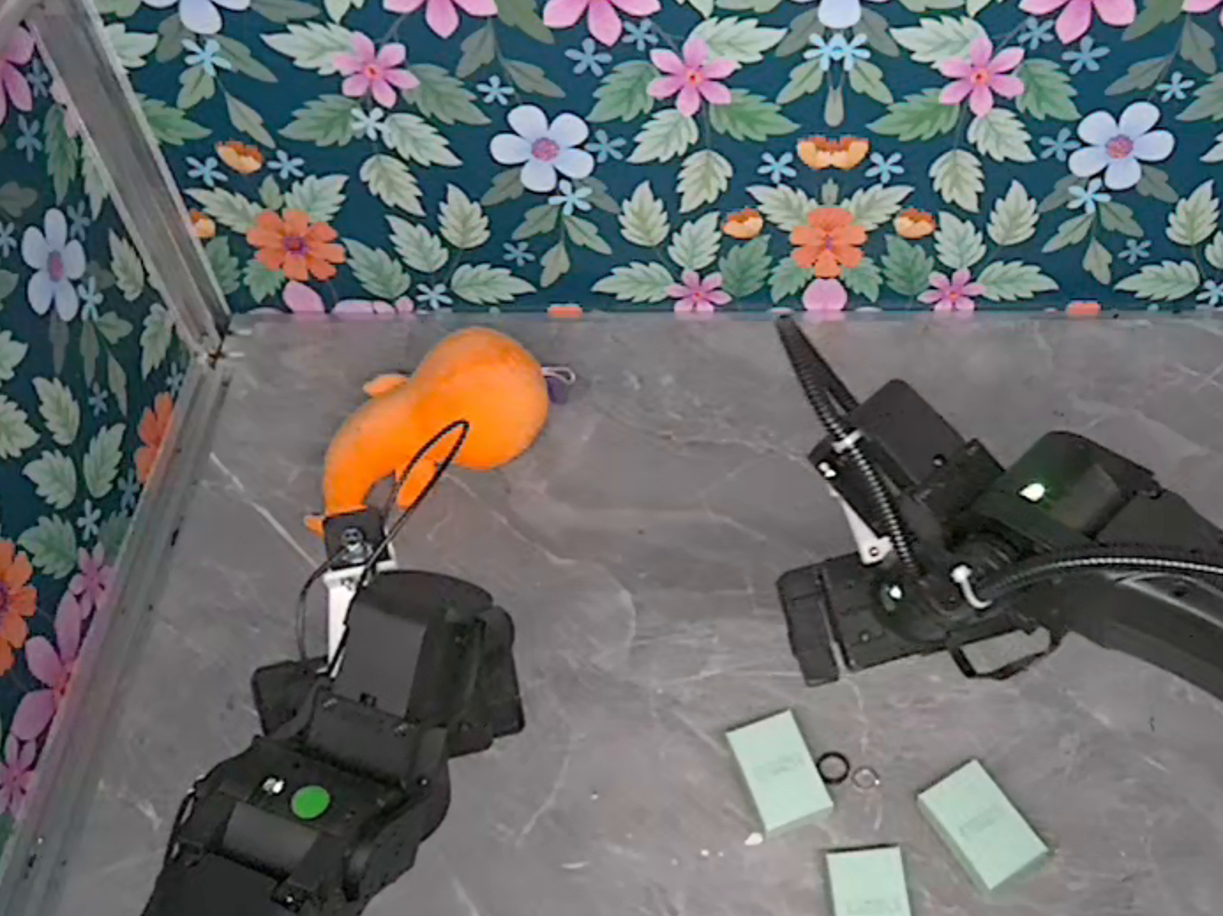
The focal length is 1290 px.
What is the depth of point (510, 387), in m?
1.078
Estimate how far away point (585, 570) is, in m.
1.073
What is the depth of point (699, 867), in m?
0.903
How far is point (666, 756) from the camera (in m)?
0.957
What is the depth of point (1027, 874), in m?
0.888
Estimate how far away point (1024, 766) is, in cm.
95.4
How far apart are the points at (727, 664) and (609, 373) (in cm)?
32.4
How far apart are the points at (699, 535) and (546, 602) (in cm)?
13.9
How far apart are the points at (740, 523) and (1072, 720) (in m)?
0.313
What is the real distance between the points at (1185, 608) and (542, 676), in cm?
58.8
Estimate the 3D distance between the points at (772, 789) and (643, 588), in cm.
21.3
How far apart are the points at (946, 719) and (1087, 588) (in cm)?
45.6
